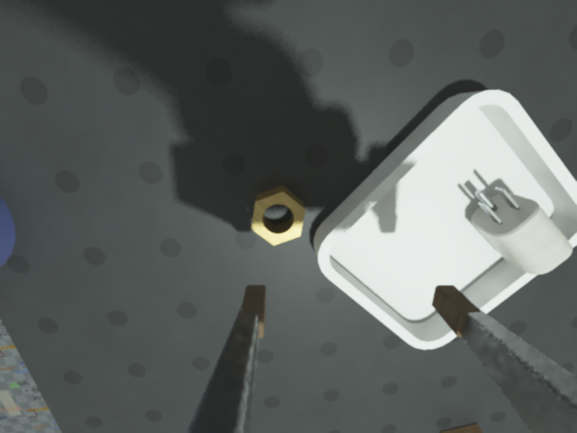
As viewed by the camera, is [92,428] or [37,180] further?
[92,428]

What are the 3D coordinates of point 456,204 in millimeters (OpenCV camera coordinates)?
(117, -8, 198)

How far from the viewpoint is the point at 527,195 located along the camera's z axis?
19.8cm

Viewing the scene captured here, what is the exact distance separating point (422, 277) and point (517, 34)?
0.539ft

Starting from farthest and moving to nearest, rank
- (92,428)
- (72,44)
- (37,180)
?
(92,428), (37,180), (72,44)

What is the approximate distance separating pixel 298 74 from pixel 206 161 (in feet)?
0.255

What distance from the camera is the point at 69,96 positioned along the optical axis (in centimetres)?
16.7

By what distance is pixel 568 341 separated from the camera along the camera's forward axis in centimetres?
24.9

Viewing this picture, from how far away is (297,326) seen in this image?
23.0 cm

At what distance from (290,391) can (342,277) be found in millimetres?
138

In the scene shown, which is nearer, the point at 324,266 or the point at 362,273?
the point at 324,266

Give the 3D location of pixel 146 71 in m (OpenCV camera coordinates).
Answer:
(-0.082, -0.084, 0.164)

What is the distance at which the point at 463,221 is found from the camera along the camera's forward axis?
20.2 centimetres

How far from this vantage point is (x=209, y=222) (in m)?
0.197

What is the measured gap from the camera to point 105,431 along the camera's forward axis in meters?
0.261

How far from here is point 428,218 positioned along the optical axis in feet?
0.657

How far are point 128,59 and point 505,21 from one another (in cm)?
21.8
